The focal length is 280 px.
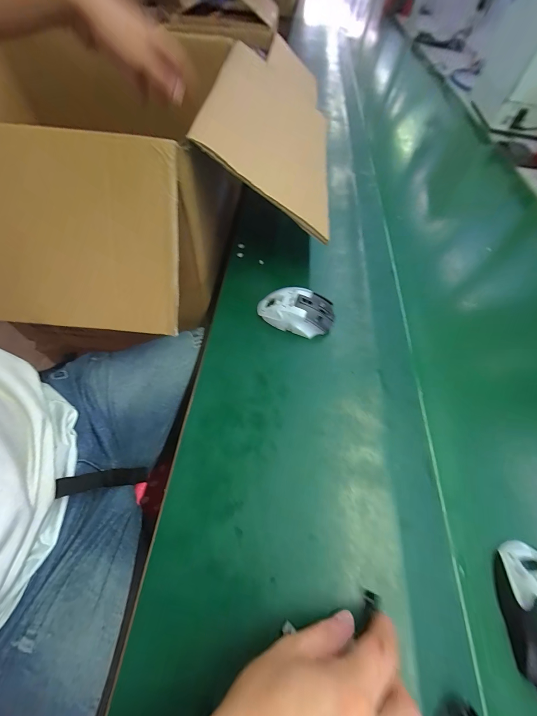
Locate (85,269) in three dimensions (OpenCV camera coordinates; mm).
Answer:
(-374, -180, 565)

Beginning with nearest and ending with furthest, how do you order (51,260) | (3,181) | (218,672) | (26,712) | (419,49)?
1. (218,672)
2. (26,712)
3. (3,181)
4. (51,260)
5. (419,49)

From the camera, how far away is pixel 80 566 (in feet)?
1.082

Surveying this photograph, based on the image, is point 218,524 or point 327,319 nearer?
point 218,524

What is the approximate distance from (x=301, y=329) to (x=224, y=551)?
28.5 cm

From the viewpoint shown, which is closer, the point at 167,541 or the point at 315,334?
the point at 167,541

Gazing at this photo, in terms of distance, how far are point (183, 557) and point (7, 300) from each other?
2.096 ft

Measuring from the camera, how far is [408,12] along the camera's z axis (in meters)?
1.418

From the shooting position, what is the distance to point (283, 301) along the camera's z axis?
421 millimetres

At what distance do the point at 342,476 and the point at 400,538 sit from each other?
7.7cm

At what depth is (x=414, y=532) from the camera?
28.1cm

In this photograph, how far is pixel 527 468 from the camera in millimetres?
938

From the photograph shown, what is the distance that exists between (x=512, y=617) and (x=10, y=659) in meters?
0.482

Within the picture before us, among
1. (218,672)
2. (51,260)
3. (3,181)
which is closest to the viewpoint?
(218,672)

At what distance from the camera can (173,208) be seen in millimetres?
344

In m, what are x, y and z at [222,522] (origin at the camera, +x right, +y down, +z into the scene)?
(-0.049, 0.174, 0.291)

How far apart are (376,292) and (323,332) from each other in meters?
0.131

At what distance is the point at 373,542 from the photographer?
0.280 meters

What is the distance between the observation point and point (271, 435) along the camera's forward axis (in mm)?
339

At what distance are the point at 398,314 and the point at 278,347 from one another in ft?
0.642

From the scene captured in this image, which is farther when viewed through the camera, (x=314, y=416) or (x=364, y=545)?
(x=314, y=416)

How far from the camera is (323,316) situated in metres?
0.414

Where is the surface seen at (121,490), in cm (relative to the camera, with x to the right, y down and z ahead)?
(-21.3, 19.3, 40.2)
